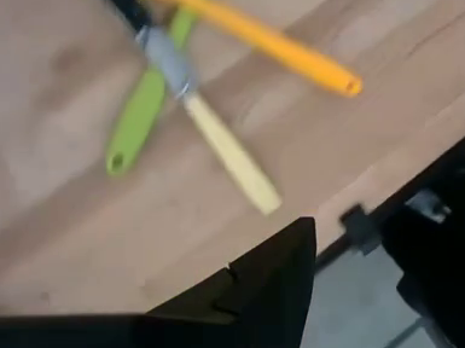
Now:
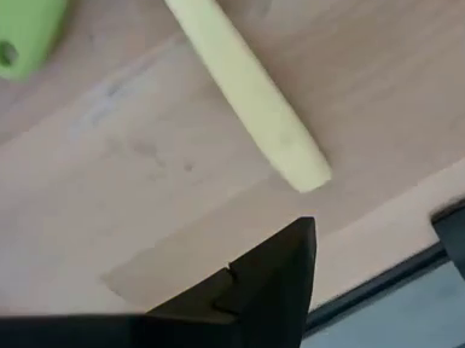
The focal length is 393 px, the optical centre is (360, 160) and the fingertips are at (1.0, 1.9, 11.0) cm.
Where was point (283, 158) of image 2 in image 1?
[256, 196]
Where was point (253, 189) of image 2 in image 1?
[235, 218]
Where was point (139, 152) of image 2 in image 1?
[171, 205]
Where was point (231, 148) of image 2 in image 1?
[224, 196]
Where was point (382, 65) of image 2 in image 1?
[304, 138]
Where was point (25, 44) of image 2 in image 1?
[128, 152]
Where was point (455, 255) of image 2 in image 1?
[356, 239]
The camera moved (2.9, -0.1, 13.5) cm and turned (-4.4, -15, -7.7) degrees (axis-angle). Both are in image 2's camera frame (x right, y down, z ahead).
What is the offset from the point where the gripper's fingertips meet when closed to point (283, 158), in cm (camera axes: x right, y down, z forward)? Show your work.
Same point in image 1: (256, 196)
Lens distortion: small
Without the rotation = (256, 196) rotated by (4.4, 15, 7.7) degrees = (359, 158)
Parallax in x = 359 − 283 = 76 px
Pixels from centre = 359 − 360 = -1 px
Depth = (focal length × move right − pixels from centre × move ahead) ÷ parallax = (393 × 2.9 − (-1) × 13.5) ÷ 76 = (1139.7 − (-13.5)) ÷ 76 = 1153.2 ÷ 76 = 15.2 cm
Right of the camera = (x − centre x) × depth ÷ focal length = (283 − 360) × 15.2 ÷ 393 = -3.0 cm
Down from the camera = (y − centre y) × depth ÷ focal length = (158 − 160) × 15.2 ÷ 393 = -0.1 cm
Offset = (right, down, depth) − fingertips = (-3.0, -0.1, 15.2) − (1.0, 1.9, 11.0) = (-4.0, -2.0, 4.2) cm
Between the fingers? no
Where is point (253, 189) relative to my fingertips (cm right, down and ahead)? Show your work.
Same point in image 1: (235, 218)
Lens distortion: small
Without the rotation = (235, 218) rotated by (4.4, 15, 7.7) degrees = (338, 176)
Parallax in x = 338 − 253 = 85 px
Pixels from centre = 338 − 360 = -22 px
Depth = (focal length × move right − pixels from centre × move ahead) ÷ parallax = (393 × 2.9 − (-22) × 13.5) ÷ 85 = (1139.7 − (-297)) ÷ 85 = 1436.7 ÷ 85 = 16.9 cm
Right of the camera = (x − centre x) × depth ÷ focal length = (253 − 360) × 16.9 ÷ 393 = -4.6 cm
Down from the camera = (y − centre y) × depth ÷ focal length = (189 − 160) × 16.9 ÷ 393 = 1.2 cm
Offset = (right, down, depth) − fingertips = (-4.6, 1.2, 16.9) − (1.0, 1.9, 11.0) = (-5.6, -0.7, 5.9) cm
Between the fingers? no
